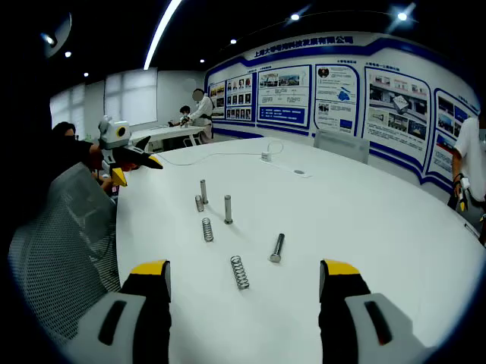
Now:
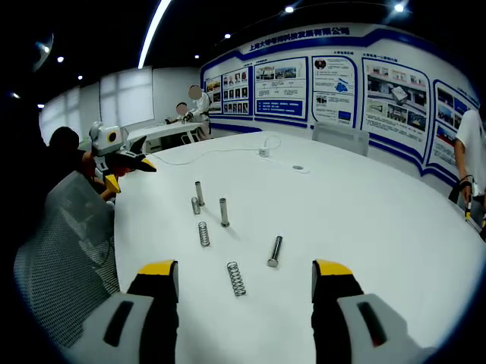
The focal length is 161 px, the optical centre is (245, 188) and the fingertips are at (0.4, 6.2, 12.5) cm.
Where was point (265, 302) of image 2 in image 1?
[267, 298]
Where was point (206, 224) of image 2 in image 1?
[210, 221]
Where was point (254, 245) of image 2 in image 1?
[257, 241]
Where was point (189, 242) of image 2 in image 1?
[192, 237]
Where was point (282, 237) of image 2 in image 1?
[284, 235]
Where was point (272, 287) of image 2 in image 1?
[275, 282]
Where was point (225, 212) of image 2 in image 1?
[229, 210]
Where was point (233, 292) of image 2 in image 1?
[236, 285]
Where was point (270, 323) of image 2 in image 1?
[273, 318]
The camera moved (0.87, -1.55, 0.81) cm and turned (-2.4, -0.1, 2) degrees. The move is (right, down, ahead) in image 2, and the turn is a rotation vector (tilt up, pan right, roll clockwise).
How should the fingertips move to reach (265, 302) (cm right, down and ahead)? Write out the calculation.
Match in image 1: (267, 298)
Lens distortion: too large to triangulate
Depth ≈ 16.4 cm
Right of the camera ≈ 2.5 cm
Down from the camera ≈ 14.5 cm
Offset = (right, down, depth) - fingertips = (2.5, 14.5, 16.4) - (0.4, 6.2, 12.5) = (2.1, 8.3, 3.9) cm
Between the fingers? no
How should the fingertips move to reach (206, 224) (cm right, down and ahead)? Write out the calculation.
Match in image 1: (210, 221)
Lens distortion: small
With the camera's turn undone = (210, 221) rotated by (2.4, 0.1, -2) degrees = (212, 215)
Disparity in y = 215 - 224 = -9 px, too small to triangulate
Depth ≈ 29.2 cm
Right of the camera ≈ -7.5 cm
Down from the camera ≈ 7.0 cm
Offset = (right, down, depth) - fingertips = (-7.5, 7.0, 29.2) - (0.4, 6.2, 12.5) = (-7.9, 0.8, 16.7) cm
Between the fingers? no
